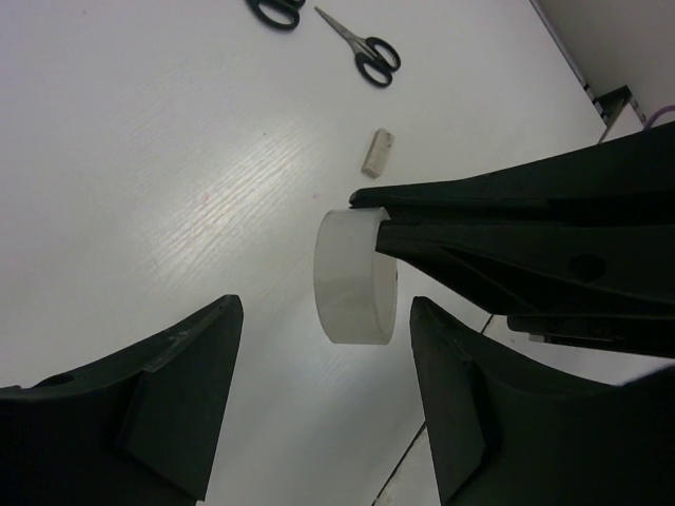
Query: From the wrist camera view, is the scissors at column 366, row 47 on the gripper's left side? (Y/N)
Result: N.
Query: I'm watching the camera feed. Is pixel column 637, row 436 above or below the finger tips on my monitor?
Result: Below.
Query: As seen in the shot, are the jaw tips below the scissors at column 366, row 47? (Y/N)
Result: Y.
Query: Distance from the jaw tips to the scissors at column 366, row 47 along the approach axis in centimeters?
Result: 40.6
